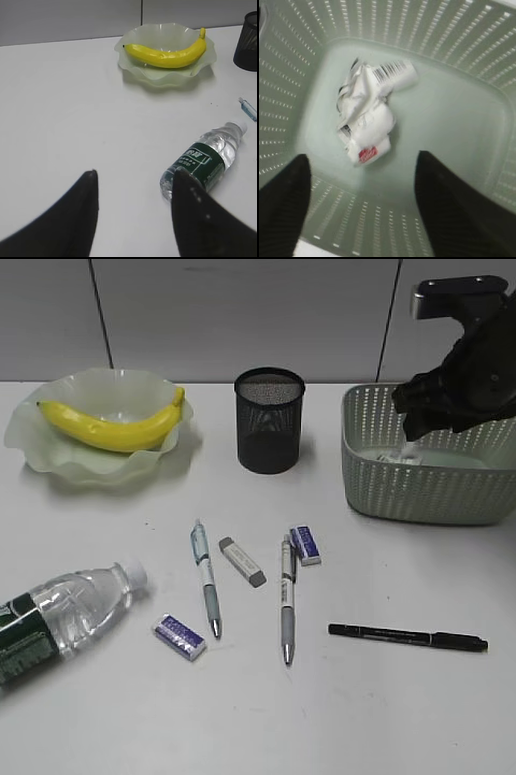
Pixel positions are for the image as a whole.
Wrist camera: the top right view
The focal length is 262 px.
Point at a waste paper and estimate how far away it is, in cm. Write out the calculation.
Location: (368, 110)
Edge pixels: (349, 158), (386, 63)
Size in the image = √((386 − 349)² + (158 − 63)²) = 102 px
Real size ≈ 8.4 cm
Distance from the camera = focal length × real size / size in the image = 262 × 8.4 / 102 = 21.6 cm
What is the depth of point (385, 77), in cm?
21.9
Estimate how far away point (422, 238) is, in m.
0.192
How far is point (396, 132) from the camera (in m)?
0.215
